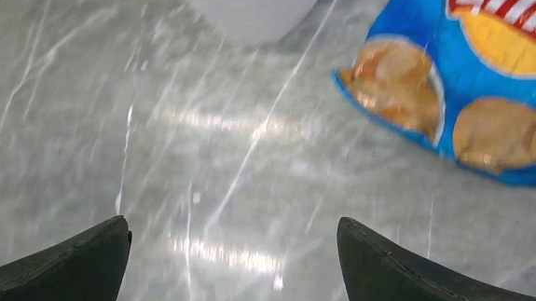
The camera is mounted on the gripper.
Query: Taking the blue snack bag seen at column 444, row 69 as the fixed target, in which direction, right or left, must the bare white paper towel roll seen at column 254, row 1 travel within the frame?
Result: right
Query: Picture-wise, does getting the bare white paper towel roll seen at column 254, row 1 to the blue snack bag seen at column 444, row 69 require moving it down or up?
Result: down
